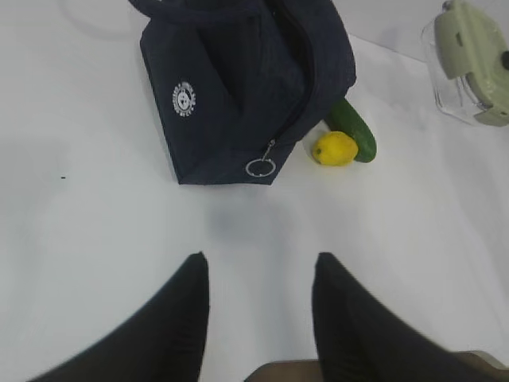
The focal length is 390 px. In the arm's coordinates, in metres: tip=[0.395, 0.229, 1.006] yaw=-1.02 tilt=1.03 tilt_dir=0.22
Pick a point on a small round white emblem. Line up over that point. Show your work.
Small round white emblem: at (184, 99)
Where the gripper would land: (104, 379)
Gap right in the image ≈ 0.015 m
Gap up in the image ≈ 0.248 m
Image right, in the arm's axes = (cos(yaw), sin(yaw)) = (cos(-1.02), sin(-1.02)) = (0.523, -0.852)
Image up, in the arm's axes = (-sin(yaw), cos(yaw)) = (0.852, 0.523)
Move = gap right · image right + gap up · image up = 0.015 · (0.523, -0.852) + 0.248 · (0.852, 0.523) = (0.219, 0.117) m
Goal = tip + move = (0.395, 0.229) + (0.219, 0.117) = (0.614, 0.346) m
Length of the move = √(0.219² + 0.117²) = 0.248 m
Lined up already (within 0.02 m)? 0.248 ≥ 0.02, so no
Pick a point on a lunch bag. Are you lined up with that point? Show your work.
Lunch bag: at (239, 88)
Where the gripper would land: (104, 379)
Gap right in the image ≈ 0.042 m
Gap up in the image ≈ 0.209 m
Image right, in the arm's axes = (cos(yaw), sin(yaw)) = (cos(-1.02), sin(-1.02)) = (0.523, -0.852)
Image up, in the arm's axes = (-sin(yaw), cos(yaw)) = (0.852, 0.523)
Move = gap right · image right + gap up · image up = 0.042 · (0.523, -0.852) + 0.209 · (0.852, 0.523) = (0.200, 0.074) m
Goal = tip + move = (0.395, 0.229) + (0.200, 0.074) = (0.595, 0.303) m
Length of the move = √(0.200² + 0.074²) = 0.213 m
Lined up (within 0.02 m)? 0.213 ≥ 0.02, so no
